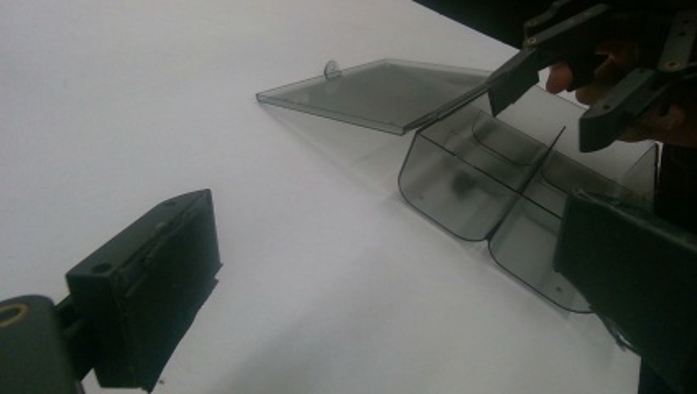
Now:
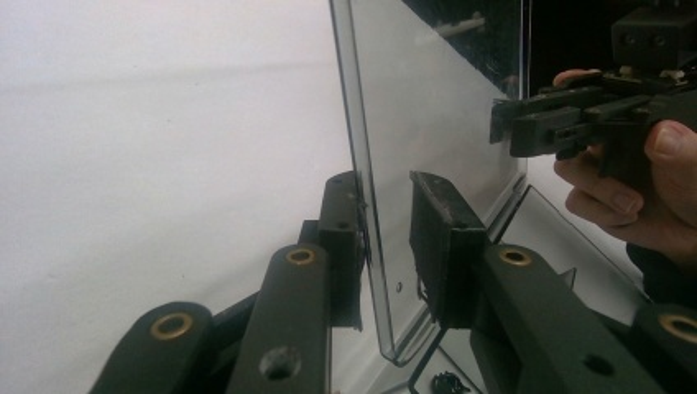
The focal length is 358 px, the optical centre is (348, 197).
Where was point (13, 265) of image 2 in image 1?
[208, 133]
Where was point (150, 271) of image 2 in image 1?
[270, 137]
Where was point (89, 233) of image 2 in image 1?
[235, 123]
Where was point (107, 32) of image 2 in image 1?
[211, 42]
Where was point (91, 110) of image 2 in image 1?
[217, 77]
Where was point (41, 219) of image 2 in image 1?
[212, 118]
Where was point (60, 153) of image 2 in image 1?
[209, 94]
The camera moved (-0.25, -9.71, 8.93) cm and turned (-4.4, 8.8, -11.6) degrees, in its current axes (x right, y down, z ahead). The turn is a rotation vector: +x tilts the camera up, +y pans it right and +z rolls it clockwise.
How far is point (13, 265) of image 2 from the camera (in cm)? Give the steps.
Match in image 1: (208, 133)
Lens distortion: small
Without the rotation = (208, 133) rotated by (4.4, -8.8, 11.6) degrees = (157, 63)
Disparity in y = 63 - 265 = -202 px
Pixels from centre = 63 - 197 = -134 px
Depth = (focal length * move down - pixels from centre * move ahead) / disparity = (358 * (-9.71) - (-134) * 8.93) / (-202) = (-3476.18 - (-1196.62)) / (-202) = -2279.56 / (-202) = 11.3 cm
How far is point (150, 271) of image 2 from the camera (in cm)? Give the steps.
Match in image 1: (270, 137)
Lens distortion: small
Without the rotation = (270, 137) rotated by (4.4, -8.8, 11.6) degrees = (226, 84)
Disparity in y = 84 - 271 = -187 px
Pixels from centre = 84 - 197 = -113 px
Depth = (focal length * move down - pixels from centre * move ahead) / disparity = (358 * (-9.71) - (-113) * 8.93) / (-187) = (-3476.18 - (-1009.09)) / (-187) = -2467.09 / (-187) = 13.2 cm
